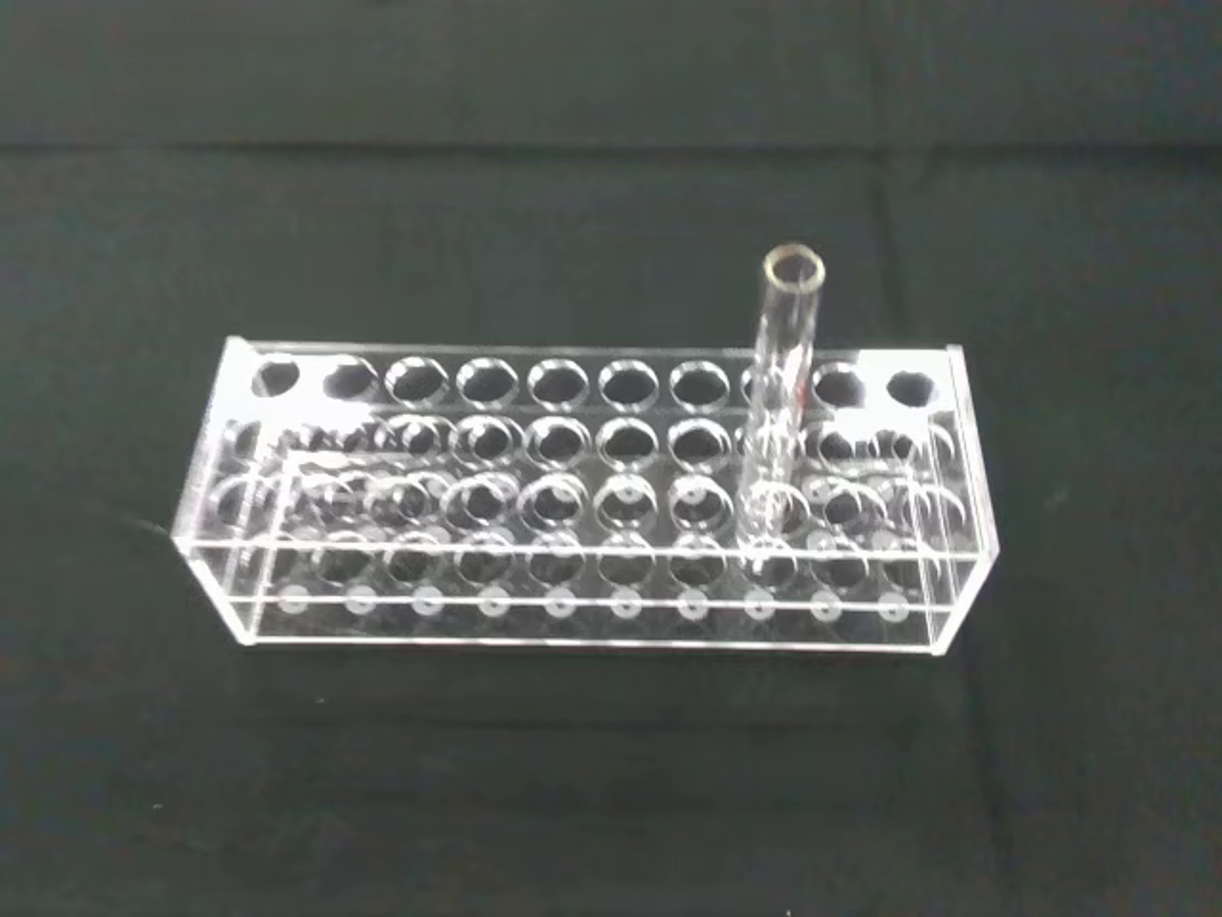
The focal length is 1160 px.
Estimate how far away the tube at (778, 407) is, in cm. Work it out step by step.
Real size ≈ 1.7 cm
Edge pixels: (748, 403), (803, 411)
Size in the image = sqrt((803 - 748)^2 + (411 - 403)^2) = 56 px
Depth = focal length * real size / size in the image = 1160 * 1.7 / 56 = 35.2 cm
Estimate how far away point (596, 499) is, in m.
0.383
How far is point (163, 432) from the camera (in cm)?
46.8
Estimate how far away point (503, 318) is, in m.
0.499
